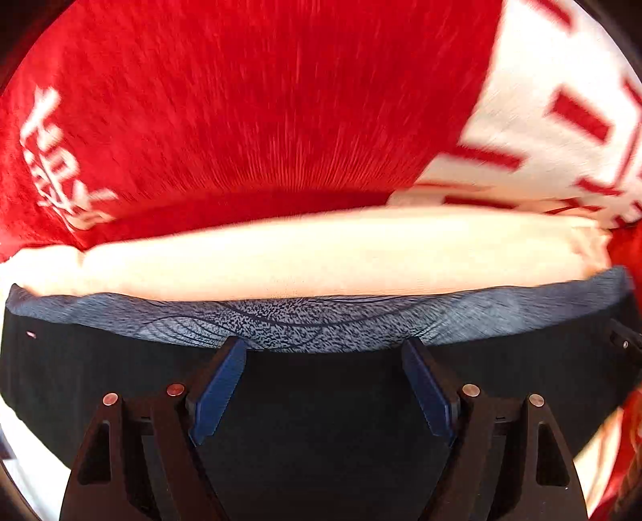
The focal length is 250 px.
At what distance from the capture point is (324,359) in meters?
0.119

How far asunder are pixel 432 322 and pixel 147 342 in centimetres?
17.1

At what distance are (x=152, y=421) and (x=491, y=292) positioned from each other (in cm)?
16.9

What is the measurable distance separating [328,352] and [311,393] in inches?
0.93

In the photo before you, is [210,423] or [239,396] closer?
[210,423]

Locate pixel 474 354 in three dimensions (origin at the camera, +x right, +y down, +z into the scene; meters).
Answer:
(0.086, 0.047, 0.116)

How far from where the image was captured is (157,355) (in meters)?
0.121

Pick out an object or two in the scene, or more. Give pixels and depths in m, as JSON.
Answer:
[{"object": "speckled blue waistband", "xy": [321, 321], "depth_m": 0.121}, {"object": "pants", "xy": [321, 401], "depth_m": 0.113}]

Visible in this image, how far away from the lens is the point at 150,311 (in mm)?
127

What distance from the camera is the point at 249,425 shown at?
109 mm

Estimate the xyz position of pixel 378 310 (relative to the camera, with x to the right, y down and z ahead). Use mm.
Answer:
(28, 19, 121)

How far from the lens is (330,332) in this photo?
12.1 cm

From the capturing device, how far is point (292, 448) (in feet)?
0.343

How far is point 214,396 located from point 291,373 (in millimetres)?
49

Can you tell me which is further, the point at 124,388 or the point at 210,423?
the point at 124,388

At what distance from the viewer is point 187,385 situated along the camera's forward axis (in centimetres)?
7.1

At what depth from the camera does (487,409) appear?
56 mm
